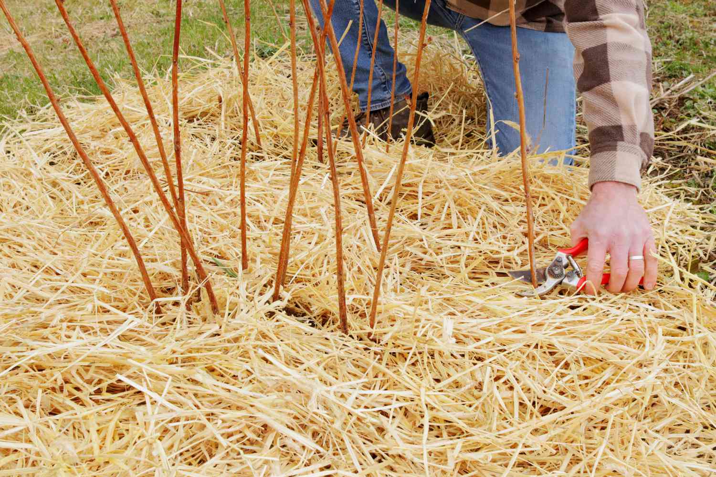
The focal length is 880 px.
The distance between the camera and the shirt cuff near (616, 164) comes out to 4.1 ft.
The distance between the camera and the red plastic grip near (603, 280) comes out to 4.1 ft.
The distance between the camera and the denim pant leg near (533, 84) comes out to 5.8 ft.
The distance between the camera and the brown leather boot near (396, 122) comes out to 5.8 ft.
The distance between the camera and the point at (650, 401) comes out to 3.6 ft.
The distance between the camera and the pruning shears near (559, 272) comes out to 4.0 ft.
